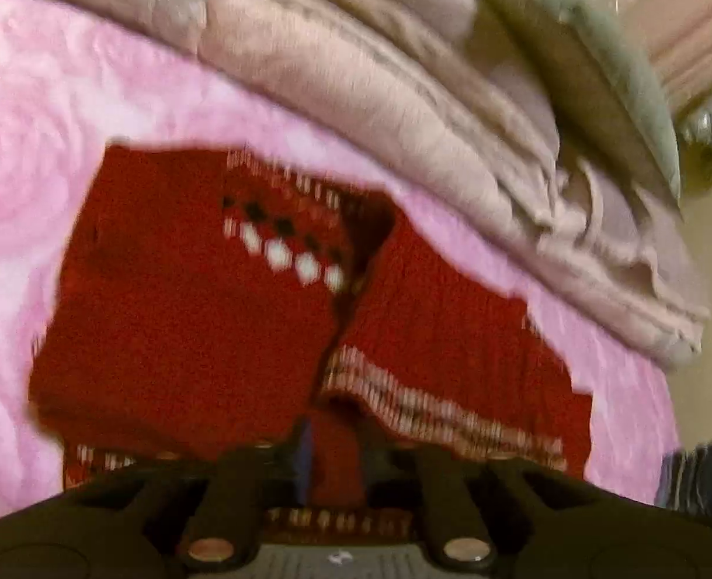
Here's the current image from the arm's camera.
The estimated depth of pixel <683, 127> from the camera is 1.34 m.
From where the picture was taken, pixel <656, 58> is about 1.16 m away.
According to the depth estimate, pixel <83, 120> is 0.21 m from the camera.
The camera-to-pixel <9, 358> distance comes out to 0.14 m.
